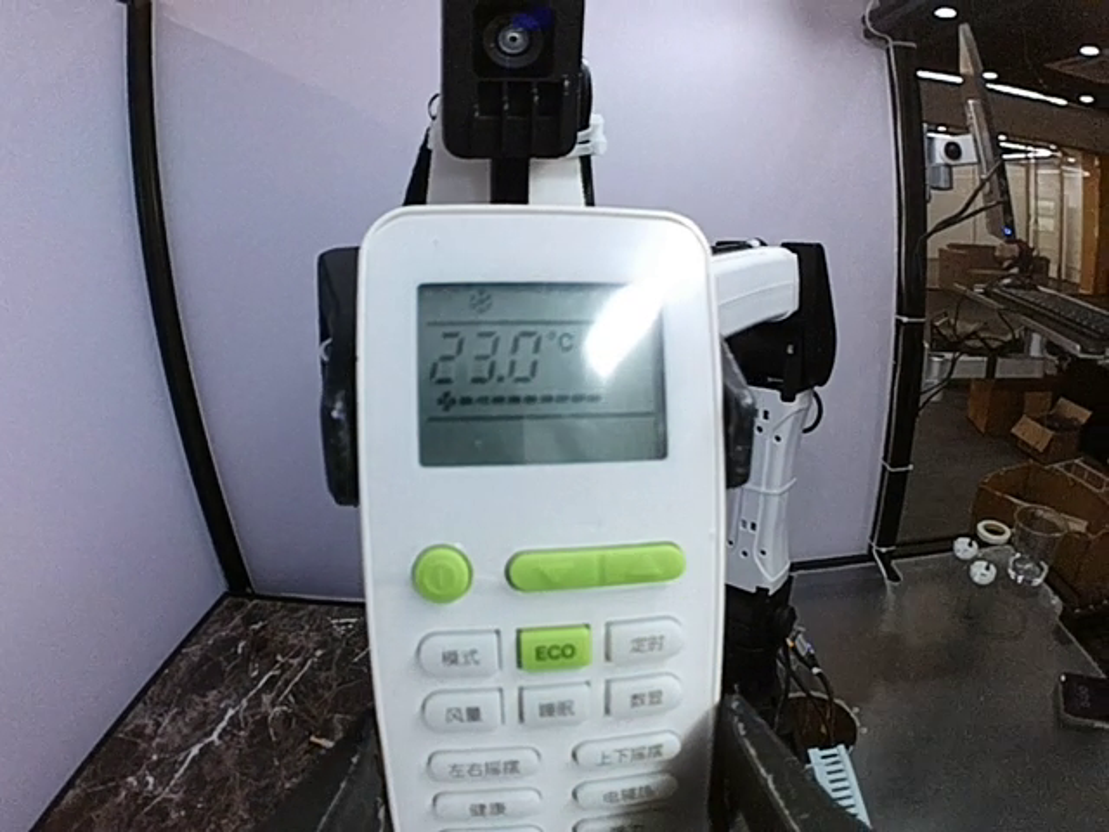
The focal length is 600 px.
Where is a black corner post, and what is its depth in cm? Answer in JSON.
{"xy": [220, 546], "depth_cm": 86.9}
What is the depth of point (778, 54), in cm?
57.4
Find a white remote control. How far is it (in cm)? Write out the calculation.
Position in the image: (541, 442)
Edges: (361, 519), (723, 519)
Size in the image = 723 - 361 = 362 px
Real size ~ 5.5 cm
Distance from the camera = focal length * real size / size in the image = 600 * 5.5 / 362 = 9.1 cm
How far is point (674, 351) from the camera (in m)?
0.089
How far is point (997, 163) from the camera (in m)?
0.455
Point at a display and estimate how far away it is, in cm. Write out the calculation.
Position in the image: (517, 390)
Edges: (420, 375), (662, 371)
Size in the image = sqrt((662 - 420)**2 + (375 - 371)**2) = 242 px
Real size ~ 3.6 cm
Distance from the camera = focal length * real size / size in the image = 600 * 3.6 / 242 = 8.9 cm
